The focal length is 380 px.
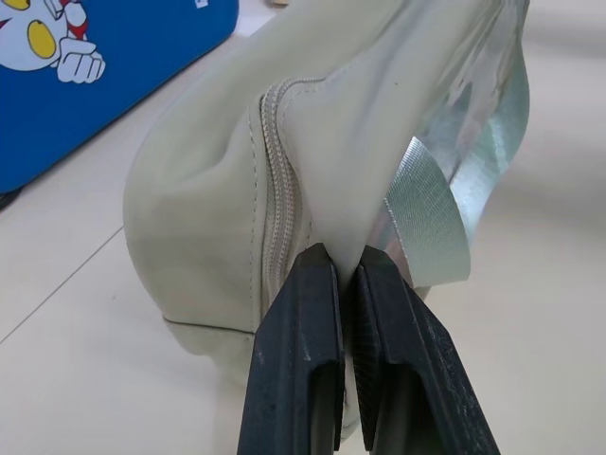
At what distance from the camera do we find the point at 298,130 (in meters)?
0.095

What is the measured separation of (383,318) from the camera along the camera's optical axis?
0.066 meters

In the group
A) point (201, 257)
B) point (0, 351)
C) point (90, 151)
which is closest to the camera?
point (201, 257)

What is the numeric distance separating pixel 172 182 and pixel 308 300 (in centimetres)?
6.1

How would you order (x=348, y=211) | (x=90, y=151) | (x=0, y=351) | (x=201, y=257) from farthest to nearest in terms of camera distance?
(x=90, y=151), (x=0, y=351), (x=201, y=257), (x=348, y=211)

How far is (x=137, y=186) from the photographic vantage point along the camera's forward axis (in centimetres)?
11.2

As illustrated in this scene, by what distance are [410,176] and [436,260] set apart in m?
0.037

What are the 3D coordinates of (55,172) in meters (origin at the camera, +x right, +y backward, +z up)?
(-0.232, -0.345, 0.052)

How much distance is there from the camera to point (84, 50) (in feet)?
1.068

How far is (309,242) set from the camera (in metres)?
0.102

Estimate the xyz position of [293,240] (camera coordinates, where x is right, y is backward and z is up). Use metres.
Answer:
(-0.003, -0.105, -0.003)

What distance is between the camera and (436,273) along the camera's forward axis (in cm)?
12.5

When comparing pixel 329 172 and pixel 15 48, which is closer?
pixel 329 172

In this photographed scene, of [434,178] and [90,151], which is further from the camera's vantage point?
[90,151]

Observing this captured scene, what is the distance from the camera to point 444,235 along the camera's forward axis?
11.8 centimetres

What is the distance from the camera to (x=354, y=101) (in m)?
0.092

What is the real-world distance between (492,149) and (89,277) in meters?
0.272

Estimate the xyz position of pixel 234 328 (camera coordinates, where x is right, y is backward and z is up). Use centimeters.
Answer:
(-2.5, -13.7, -3.7)

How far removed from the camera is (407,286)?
0.242 ft

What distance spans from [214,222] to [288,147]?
3.2 cm

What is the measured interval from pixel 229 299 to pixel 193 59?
0.391 m

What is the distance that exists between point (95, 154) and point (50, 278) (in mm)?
138

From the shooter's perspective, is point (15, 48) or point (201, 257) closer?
point (201, 257)
